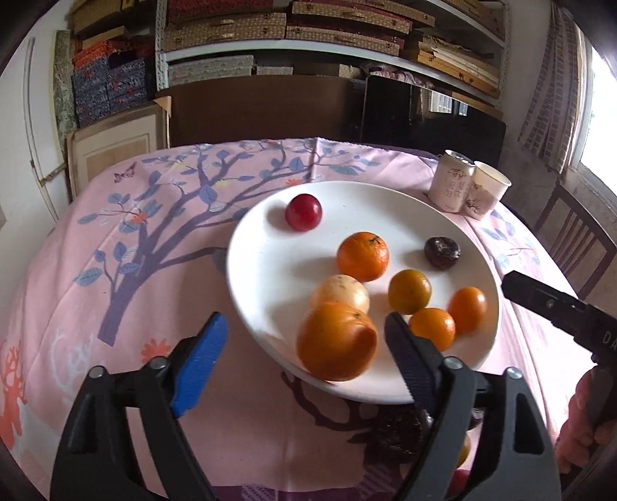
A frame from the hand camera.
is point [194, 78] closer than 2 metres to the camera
yes
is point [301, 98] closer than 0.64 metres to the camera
no
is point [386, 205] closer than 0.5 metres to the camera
yes
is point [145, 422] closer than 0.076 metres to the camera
yes
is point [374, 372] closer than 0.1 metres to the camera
no
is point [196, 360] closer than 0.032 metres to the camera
no
